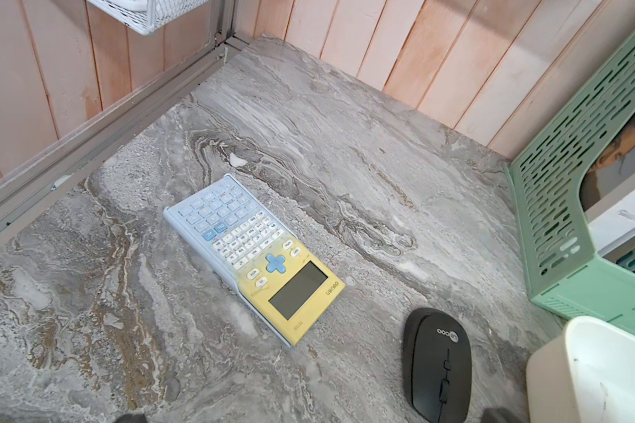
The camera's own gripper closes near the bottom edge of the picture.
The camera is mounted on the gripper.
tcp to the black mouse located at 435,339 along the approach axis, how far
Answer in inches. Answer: About 6.5 in, forward only.
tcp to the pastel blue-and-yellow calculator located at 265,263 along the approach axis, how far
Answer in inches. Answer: About 7.9 in, forward only.
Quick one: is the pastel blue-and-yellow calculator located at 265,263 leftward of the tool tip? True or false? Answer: true
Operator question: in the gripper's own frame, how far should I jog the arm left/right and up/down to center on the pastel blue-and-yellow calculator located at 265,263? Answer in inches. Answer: You'd move 1.7 in to the left and 3.2 in down.
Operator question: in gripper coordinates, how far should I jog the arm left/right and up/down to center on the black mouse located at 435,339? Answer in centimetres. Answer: To line the gripper up with the black mouse located at 435,339 in its own frame, it should move 10.4 cm to the right and 13.2 cm down.
